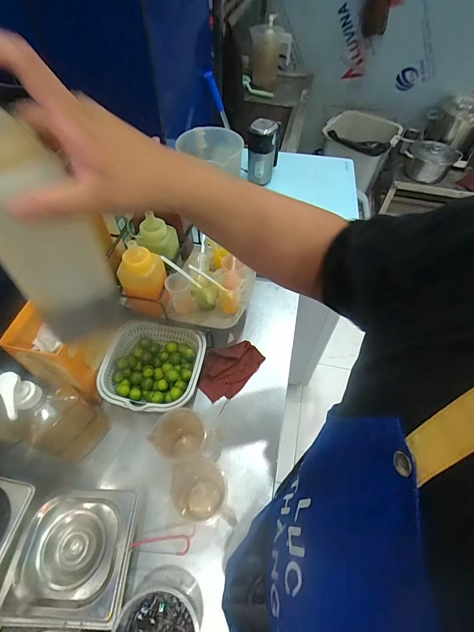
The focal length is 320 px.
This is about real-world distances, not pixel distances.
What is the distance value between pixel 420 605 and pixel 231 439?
52.9cm

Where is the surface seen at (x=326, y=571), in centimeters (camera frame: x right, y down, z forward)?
(7.0, 20.1, 25.4)

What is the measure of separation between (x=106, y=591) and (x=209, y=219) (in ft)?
1.718

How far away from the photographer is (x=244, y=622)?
1.222ft

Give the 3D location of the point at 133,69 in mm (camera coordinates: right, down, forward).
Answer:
(-286, -680, 891)

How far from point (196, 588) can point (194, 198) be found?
0.614 m

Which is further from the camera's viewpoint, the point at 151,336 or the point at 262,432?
the point at 151,336

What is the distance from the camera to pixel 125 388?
688 millimetres

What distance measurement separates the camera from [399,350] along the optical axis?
1.032 ft

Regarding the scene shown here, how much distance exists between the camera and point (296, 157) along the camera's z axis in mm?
1171

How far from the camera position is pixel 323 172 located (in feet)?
3.902

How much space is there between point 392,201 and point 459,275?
2.203 metres

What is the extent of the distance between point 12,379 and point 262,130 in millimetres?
926

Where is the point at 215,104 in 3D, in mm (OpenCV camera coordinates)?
(-75, -741, 1129)

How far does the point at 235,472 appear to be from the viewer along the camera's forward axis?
643 mm

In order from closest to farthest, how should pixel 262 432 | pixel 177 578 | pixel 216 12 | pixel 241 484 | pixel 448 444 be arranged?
pixel 448 444
pixel 177 578
pixel 241 484
pixel 262 432
pixel 216 12

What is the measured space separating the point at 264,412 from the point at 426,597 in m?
0.566

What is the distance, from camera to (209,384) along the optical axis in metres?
0.736

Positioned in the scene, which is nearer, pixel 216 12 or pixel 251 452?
pixel 251 452

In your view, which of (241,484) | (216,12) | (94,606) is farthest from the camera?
(216,12)

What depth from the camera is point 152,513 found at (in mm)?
603

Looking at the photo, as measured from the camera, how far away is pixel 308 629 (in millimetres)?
263
